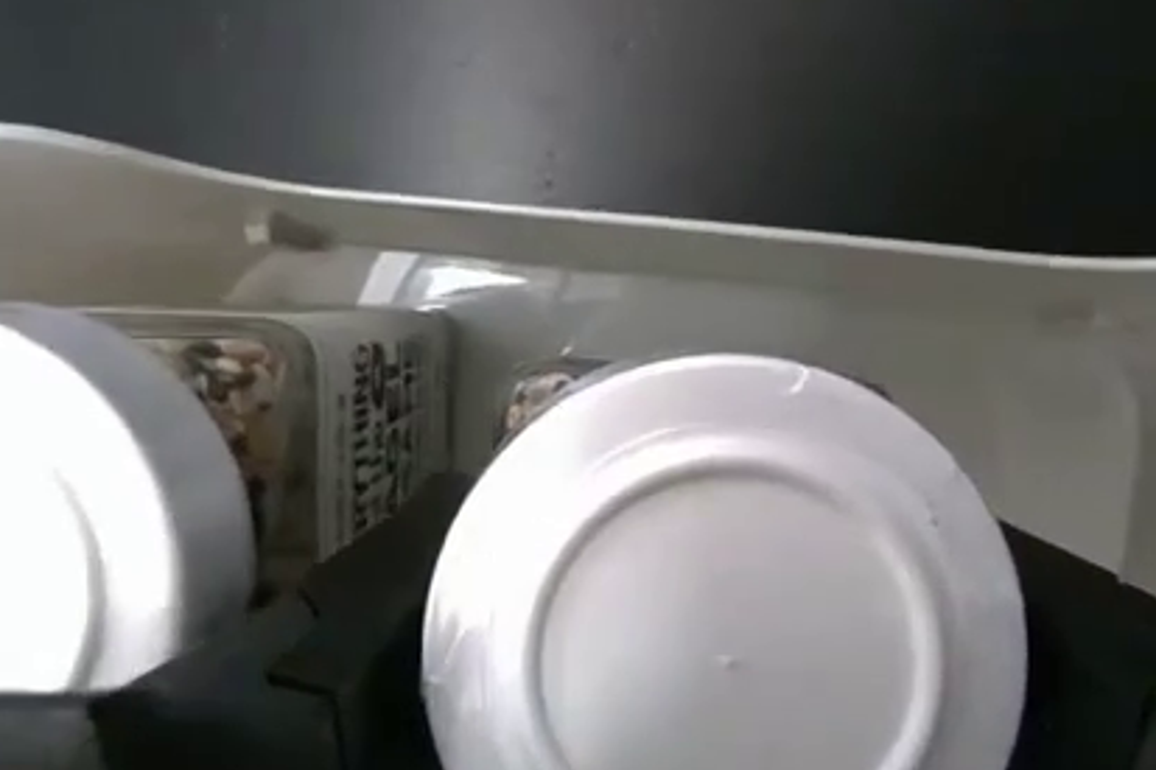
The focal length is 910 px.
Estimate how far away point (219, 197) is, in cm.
13.8
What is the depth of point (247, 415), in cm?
9.4
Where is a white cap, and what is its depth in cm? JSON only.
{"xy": [726, 634], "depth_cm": 6.6}
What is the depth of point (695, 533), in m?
0.067
